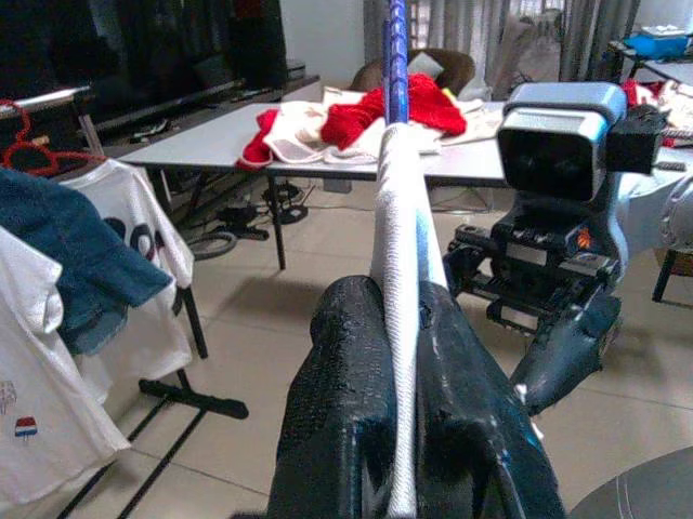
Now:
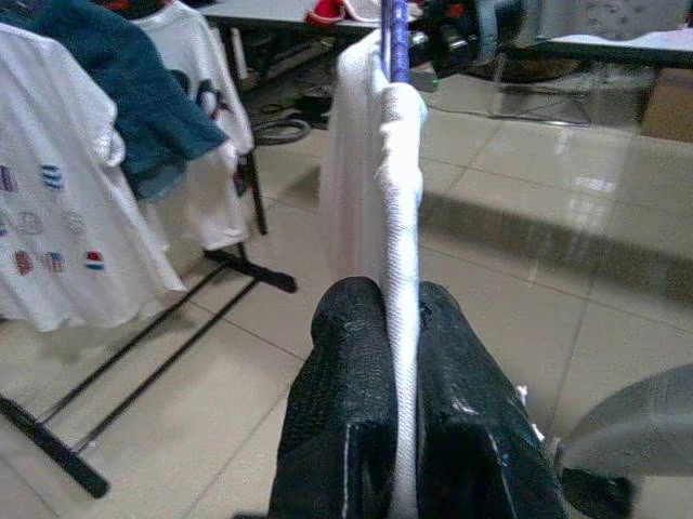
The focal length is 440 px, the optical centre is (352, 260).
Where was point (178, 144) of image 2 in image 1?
[120, 293]
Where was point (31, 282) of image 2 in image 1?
out of view
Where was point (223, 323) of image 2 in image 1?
[172, 467]
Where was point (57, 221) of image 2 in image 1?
out of view
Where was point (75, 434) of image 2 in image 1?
out of view
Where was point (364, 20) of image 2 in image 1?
[292, 161]
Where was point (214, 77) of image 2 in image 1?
[150, 220]
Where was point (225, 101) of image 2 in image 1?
[162, 240]
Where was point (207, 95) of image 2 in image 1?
[143, 238]
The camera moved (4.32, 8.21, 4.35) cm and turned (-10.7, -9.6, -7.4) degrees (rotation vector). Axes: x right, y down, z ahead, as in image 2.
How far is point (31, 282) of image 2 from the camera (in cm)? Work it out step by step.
Same point in image 1: out of view, so can't triangulate
Depth ≈ 87.5 cm
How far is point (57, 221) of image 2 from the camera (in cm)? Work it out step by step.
Same point in image 1: out of view, so can't triangulate
Depth ≈ 82.1 cm
